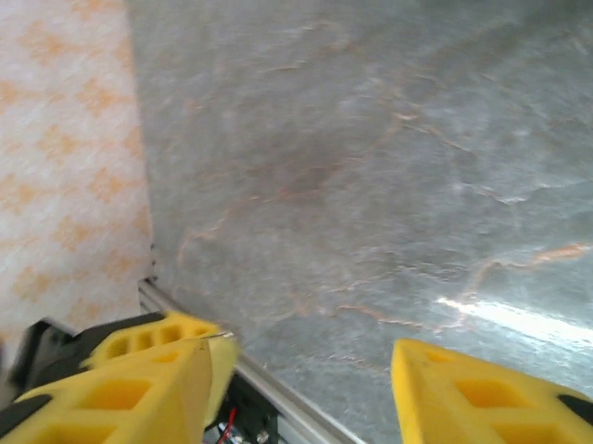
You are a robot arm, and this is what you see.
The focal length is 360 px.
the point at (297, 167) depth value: 28.4 centimeters
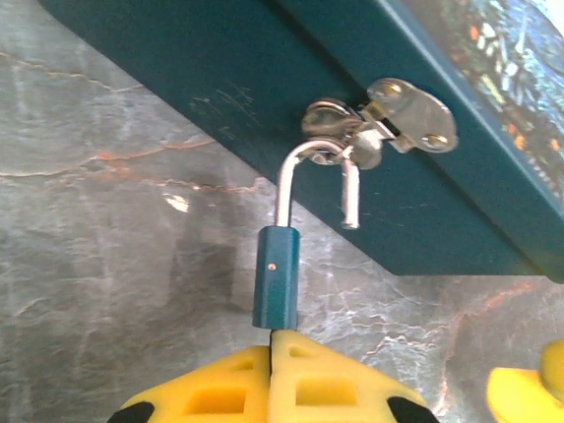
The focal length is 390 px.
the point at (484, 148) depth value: 7.9 centimeters
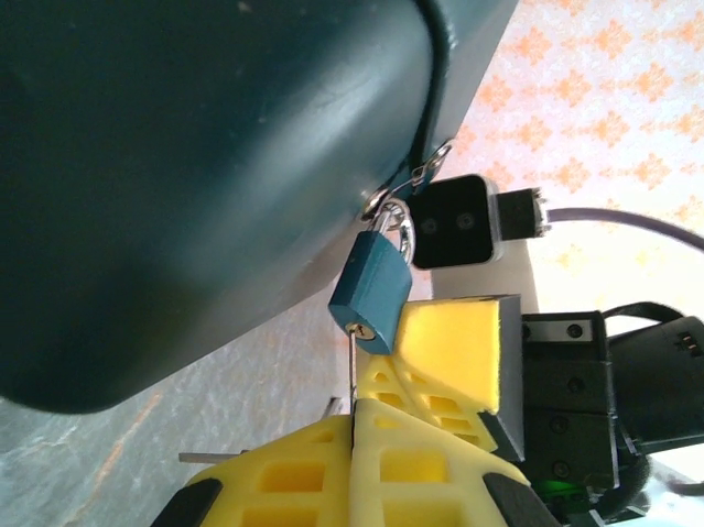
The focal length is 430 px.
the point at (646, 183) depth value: 70.0 centimeters
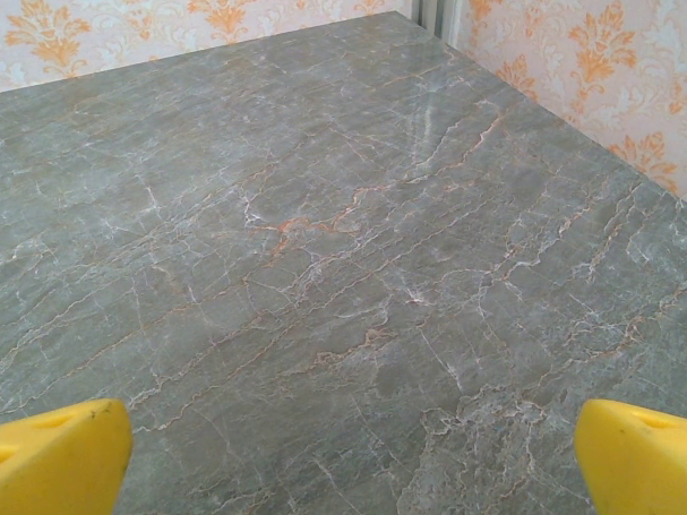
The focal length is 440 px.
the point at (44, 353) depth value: 19.5 centimeters
